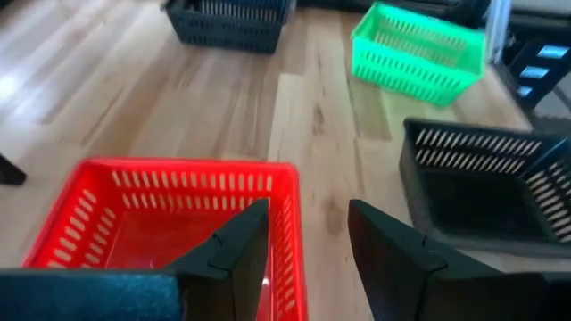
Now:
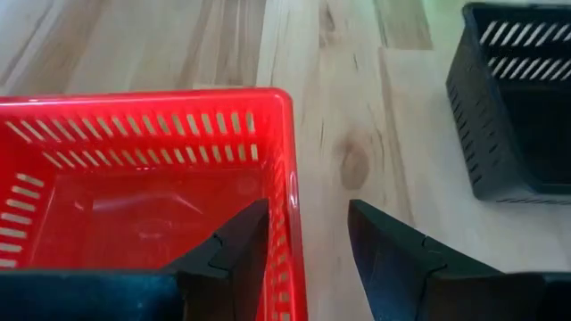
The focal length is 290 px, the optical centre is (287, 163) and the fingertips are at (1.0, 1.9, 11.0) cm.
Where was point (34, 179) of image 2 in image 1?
[112, 213]
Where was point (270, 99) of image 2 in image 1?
[281, 168]
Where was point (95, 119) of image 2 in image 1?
[162, 174]
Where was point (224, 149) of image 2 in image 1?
[248, 200]
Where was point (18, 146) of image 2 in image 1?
[110, 188]
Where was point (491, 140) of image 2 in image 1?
[421, 203]
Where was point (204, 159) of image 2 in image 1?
[232, 206]
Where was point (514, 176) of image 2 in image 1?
[431, 224]
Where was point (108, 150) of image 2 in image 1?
[167, 195]
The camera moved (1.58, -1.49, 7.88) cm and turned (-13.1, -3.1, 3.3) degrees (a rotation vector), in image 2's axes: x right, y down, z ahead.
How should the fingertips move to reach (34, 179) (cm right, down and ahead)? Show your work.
In image 1: (112, 213)
Lens distortion: small
Corrected for the turn = (112, 213) rotated by (13.1, 3.1, -3.3) degrees = (137, 155)
Parallax in x = 137 − 34 = 103 px
Pixels from centre = 137 − 287 = -150 px
Depth = (focal length × move right − pixels from centre × move ahead) ÷ parallax = (290 × 1.58 − (-150) × 7.88) ÷ 103 = (458.2 − (-1182)) ÷ 103 = 1640.2 ÷ 103 = 15.9 cm
Right of the camera ≈ -14.1 cm
Down from the camera ≈ 0.9 cm
From the fingertips = (right, down, depth) − fingertips = (-14.1, 0.9, 15.9) − (1.0, 1.9, 11.0) = (-15.1, -1.0, 4.9) cm
Is that point where the fingertips would close? no
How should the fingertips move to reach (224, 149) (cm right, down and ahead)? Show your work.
In image 1: (248, 200)
Lens distortion: small
Corrected for the turn = (248, 200) rotated by (13.1, 3.1, -3.3) degrees = (264, 135)
Parallax in x = 264 − 224 = 40 px
Pixels from centre = 264 − 287 = -23 px
Depth = (focal length × move right − pixels from centre × move ahead) ÷ parallax = (290 × 1.58 − (-23) × 7.88) ÷ 40 = (458.2 − (-181.24)) ÷ 40 = 639.44 ÷ 40 = 16.0 cm
Right of the camera = (x − centre x) × depth ÷ focal length = (224 − 287) × 16.0 ÷ 290 = -3.5 cm
Down from the camera = (y − centre y) × depth ÷ focal length = (149 − 163) × 16.0 ÷ 290 = -0.8 cm
From the fingertips = (right, down, depth) − fingertips = (-3.5, -0.8, 16.0) − (1.0, 1.9, 11.0) = (-4.5, -2.7, 5.0) cm
Is that point where the fingertips would close? no
